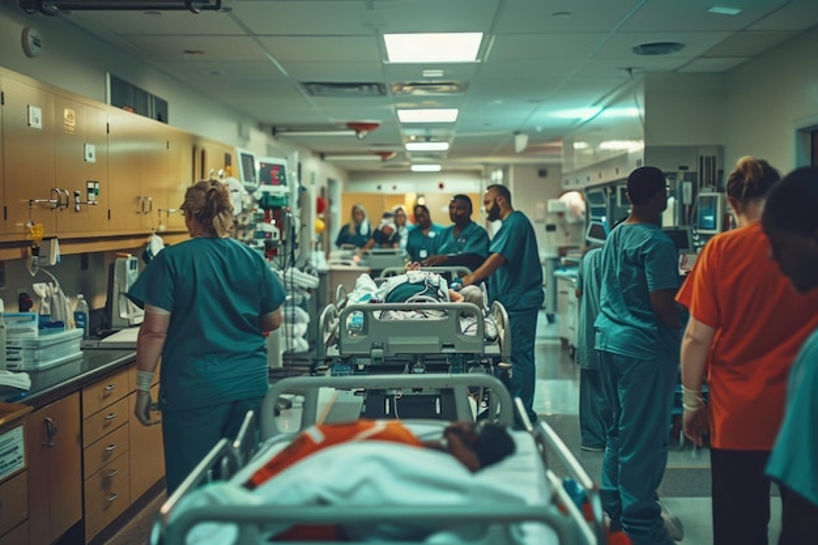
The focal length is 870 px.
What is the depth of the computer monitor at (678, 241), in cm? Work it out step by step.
Edges: (664, 233), (691, 233)
True span: about 15.5 cm
Span in pixels = 691 - 664 = 27 px
Depth = focal length * true span / span in pixels = 870 * 15.5 / 27 = 499.4 cm
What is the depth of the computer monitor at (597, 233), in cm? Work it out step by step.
Edges: (597, 220), (597, 245)
True span: about 21.1 cm
Span in pixels = 245 - 220 = 25 px
Depth = focal length * true span / span in pixels = 870 * 21.1 / 25 = 734.3 cm
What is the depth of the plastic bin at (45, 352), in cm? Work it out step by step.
Edges: (6, 353), (81, 346)
True span: about 30.3 cm
Span in pixels = sqrt((81 - 6)^2 + (353 - 346)^2) = 75 px
Depth = focal length * true span / span in pixels = 870 * 30.3 / 75 = 351.5 cm
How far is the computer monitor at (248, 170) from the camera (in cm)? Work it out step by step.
Edges: (246, 151), (250, 191)
True span: about 30.9 cm
Span in pixels = sqrt((250 - 246)^2 + (191 - 151)^2) = 40 px
Depth = focal length * true span / span in pixels = 870 * 30.9 / 40 = 672.1 cm
